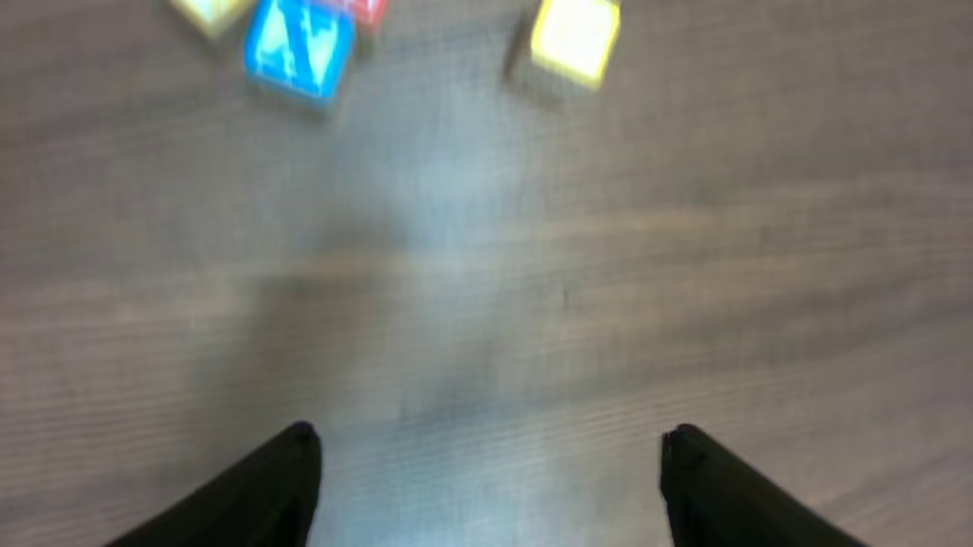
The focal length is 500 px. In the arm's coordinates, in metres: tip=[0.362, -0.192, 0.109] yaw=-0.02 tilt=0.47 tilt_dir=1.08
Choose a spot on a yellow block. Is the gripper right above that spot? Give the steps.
Yellow block: pixel (575, 28)
Where the gripper would land: (423, 341)
Offset right in the picture ≈ 0.052 m
Offset up in the picture ≈ 0.122 m
Picture right, in the arm's axes = (cos(yaw), sin(yaw)) = (cos(-0.02), sin(-0.02)) = (1.000, -0.020)
Picture up, in the arm's axes = (-sin(yaw), cos(yaw)) = (0.020, 1.000)
Move = offset right * picture right + offset up * picture up = 0.052 * (1.000, -0.020) + 0.122 * (0.020, 1.000) = (0.054, 0.121) m
New position = tip + move = (0.362, -0.192) + (0.054, 0.121) = (0.416, -0.071) m
Length of the move = sqrt(0.054^2 + 0.121^2) = 0.133 m
Lined up (within 0.02 m)? 0.133 >= 0.02, so no
